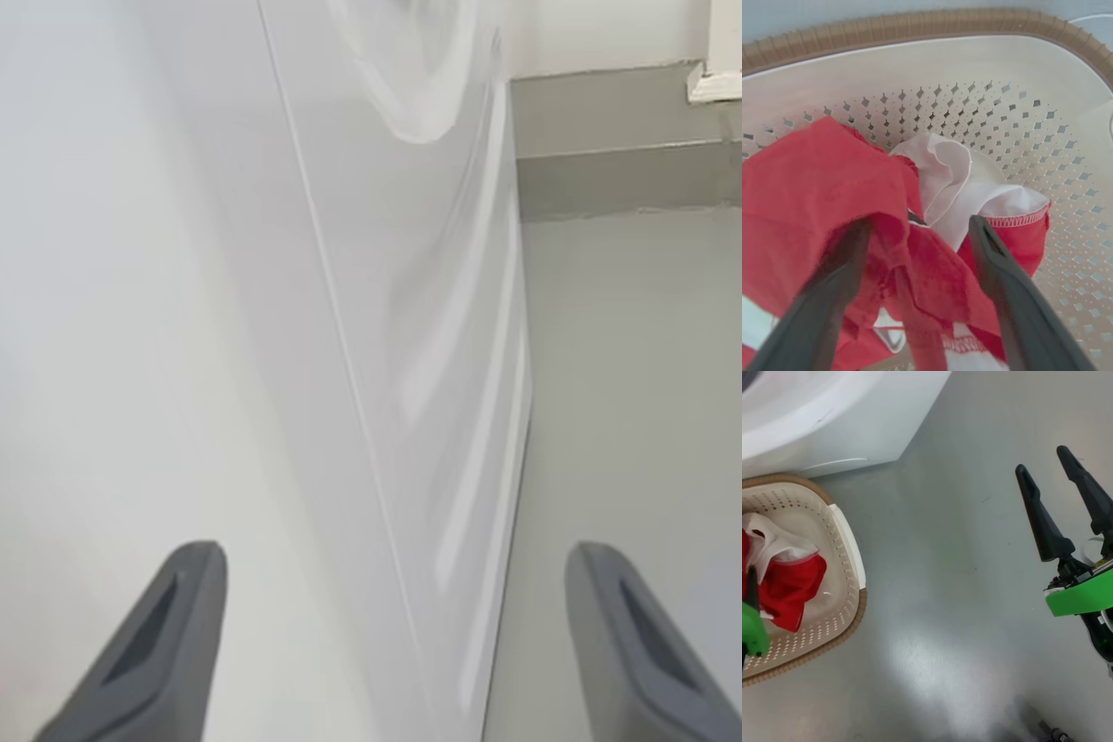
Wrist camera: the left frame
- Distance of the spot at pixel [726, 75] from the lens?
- 83.2 centimeters
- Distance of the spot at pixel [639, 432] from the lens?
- 61.6 centimeters
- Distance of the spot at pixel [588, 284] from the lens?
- 77.3 centimeters
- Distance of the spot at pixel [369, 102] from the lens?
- 25.6 centimeters
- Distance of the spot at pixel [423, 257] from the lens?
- 31.4 centimeters
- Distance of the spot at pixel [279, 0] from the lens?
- 19.1 centimeters
